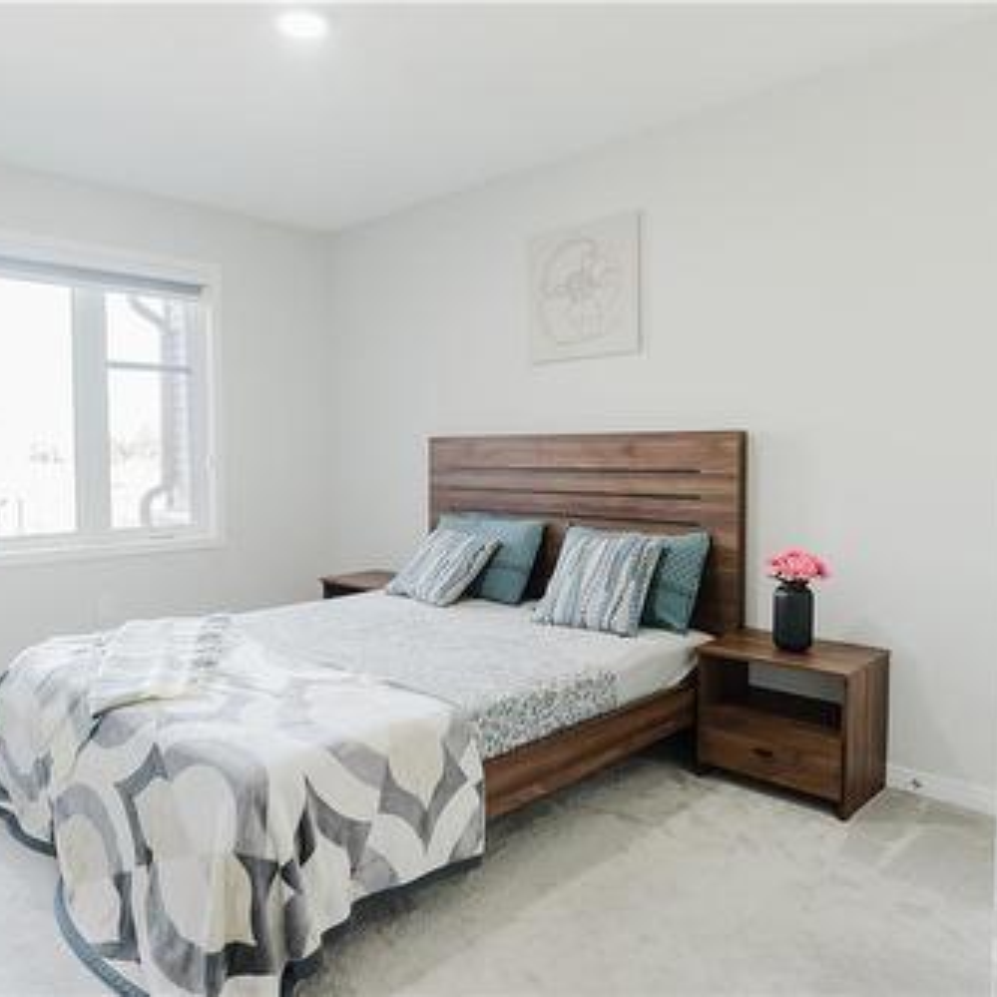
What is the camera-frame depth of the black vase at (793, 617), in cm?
284.0
